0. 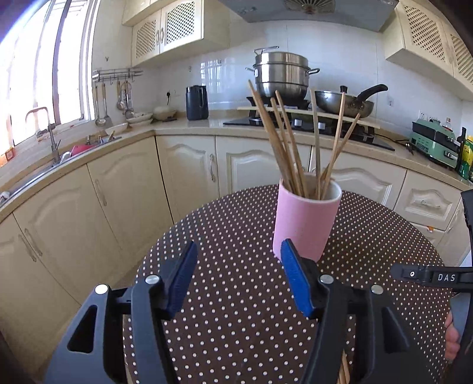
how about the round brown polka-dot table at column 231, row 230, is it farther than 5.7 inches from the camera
yes

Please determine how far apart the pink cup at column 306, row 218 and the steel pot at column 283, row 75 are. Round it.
around 30 inches

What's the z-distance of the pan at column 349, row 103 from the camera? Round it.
around 23 inches

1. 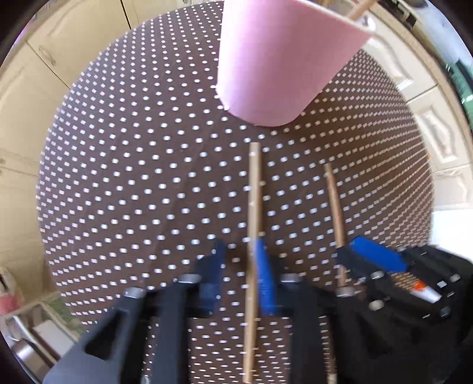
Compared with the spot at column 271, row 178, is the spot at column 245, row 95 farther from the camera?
no

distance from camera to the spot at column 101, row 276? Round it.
around 4 inches

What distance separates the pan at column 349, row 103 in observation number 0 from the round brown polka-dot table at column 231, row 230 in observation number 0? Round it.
around 28 inches

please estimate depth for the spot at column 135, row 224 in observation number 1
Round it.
around 5 inches

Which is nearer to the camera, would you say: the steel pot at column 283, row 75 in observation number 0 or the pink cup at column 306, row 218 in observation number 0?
the pink cup

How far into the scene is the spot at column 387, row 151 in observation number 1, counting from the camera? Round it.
around 6 inches

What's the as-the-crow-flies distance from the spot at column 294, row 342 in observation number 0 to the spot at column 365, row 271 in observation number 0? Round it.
around 6 inches

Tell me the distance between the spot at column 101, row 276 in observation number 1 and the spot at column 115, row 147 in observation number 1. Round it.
around 4 inches

